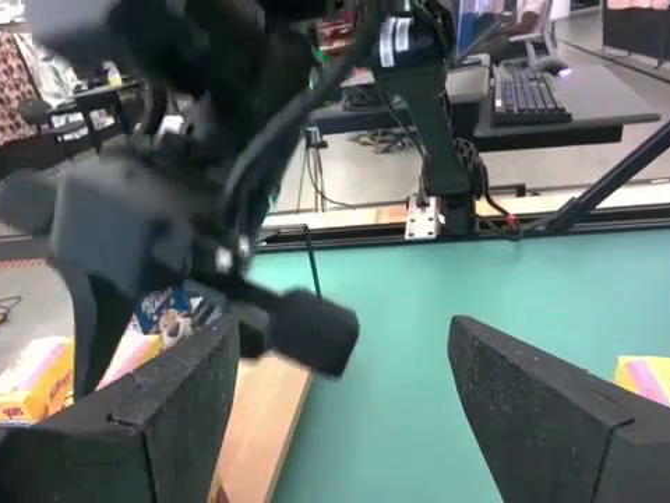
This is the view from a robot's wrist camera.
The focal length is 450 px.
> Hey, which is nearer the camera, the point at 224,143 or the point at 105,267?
The point at 105,267
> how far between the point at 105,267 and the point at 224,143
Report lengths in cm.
7.8cm
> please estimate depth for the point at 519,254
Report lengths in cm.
67.4cm
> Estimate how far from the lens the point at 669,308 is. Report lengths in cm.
53.1cm
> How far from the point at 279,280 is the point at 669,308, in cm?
50.3cm
